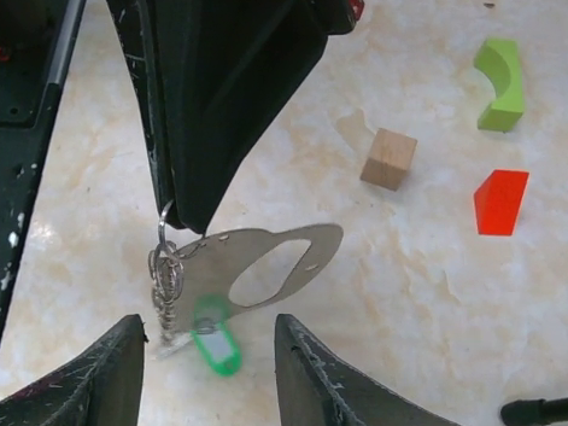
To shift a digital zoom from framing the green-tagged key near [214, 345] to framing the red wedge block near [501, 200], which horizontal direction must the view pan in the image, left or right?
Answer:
right
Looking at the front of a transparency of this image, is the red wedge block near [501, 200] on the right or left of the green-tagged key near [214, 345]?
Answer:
right
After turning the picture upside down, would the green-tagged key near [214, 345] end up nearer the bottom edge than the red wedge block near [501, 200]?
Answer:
no
